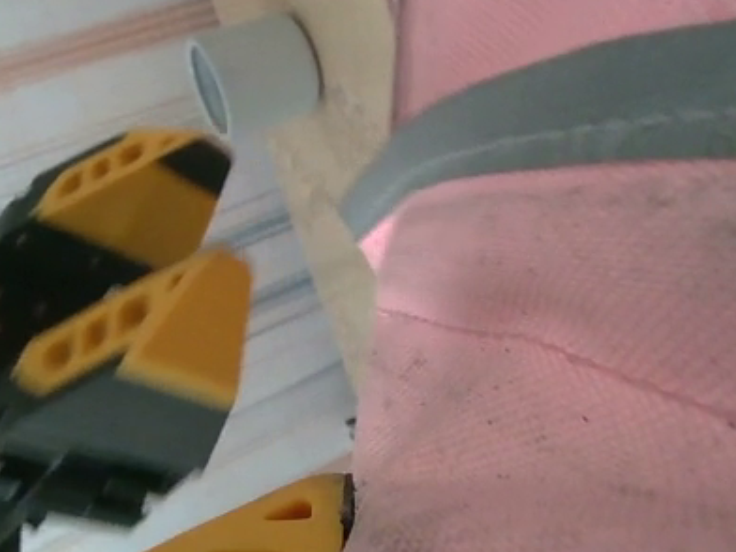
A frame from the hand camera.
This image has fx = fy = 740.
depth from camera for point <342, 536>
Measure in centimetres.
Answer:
7.5 centimetres
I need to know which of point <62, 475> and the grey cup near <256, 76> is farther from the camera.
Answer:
The grey cup near <256, 76>
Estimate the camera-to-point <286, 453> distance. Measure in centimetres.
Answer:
82.3 centimetres
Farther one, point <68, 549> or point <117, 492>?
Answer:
Point <68, 549>
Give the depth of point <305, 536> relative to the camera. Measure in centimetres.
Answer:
7.6 centimetres
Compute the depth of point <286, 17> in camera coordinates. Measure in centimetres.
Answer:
50.8 centimetres
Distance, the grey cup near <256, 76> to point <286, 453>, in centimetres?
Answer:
47.1 centimetres
